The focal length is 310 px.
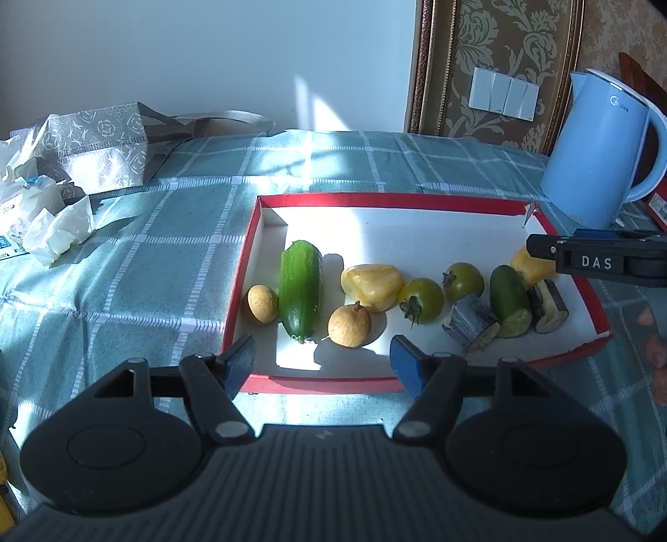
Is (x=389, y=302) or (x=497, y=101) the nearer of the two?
(x=389, y=302)

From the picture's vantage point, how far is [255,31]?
47.5 centimetres

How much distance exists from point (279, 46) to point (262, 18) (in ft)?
0.24

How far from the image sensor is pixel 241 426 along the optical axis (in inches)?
2.40

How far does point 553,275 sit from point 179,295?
13.72 inches

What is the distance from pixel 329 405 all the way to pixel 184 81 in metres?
0.67

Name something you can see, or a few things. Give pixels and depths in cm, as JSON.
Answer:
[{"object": "teal checked tablecloth", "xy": [124, 271], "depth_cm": 26.0}, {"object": "tray", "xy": [375, 199], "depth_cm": 30.1}, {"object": "grey patterned bag", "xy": [96, 150], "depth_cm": 33.2}, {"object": "whole green cucumber", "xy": [300, 289], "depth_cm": 21.2}, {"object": "small round tan fruit", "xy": [262, 303], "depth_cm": 21.2}, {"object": "cut grey-purple aubergine chunk", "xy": [473, 325], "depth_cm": 19.0}]

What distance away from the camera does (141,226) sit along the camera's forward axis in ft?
1.01

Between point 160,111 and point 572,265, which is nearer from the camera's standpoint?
point 572,265

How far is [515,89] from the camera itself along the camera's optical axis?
18.61 inches

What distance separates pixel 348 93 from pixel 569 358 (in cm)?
61.0

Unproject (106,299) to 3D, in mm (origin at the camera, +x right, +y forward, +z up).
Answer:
(-200, 236, -33)

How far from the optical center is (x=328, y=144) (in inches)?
17.69

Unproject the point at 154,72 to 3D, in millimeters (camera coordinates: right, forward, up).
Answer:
(-365, 505, 416)

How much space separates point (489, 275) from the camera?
26.4cm

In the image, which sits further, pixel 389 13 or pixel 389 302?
pixel 389 13

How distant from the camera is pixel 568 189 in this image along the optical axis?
34.4cm

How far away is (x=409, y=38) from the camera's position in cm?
44.6
